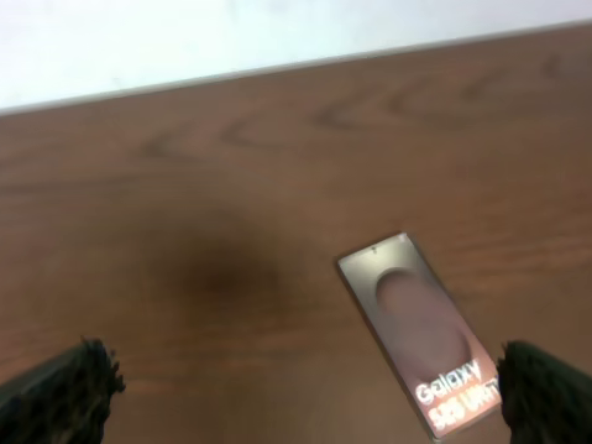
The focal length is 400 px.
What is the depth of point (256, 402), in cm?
30.5
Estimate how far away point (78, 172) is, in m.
0.410
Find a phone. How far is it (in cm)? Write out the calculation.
Location: (441, 362)
Endpoints: (372, 245), (475, 421)
Apparent span = √((475 - 372)² + (421 - 245)²) = 204 px
Actual span ≈ 16.2 cm
Depth = focal length × actual span / apparent span = 400 × 16.2 / 204 = 31.8 cm
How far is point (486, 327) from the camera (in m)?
0.346
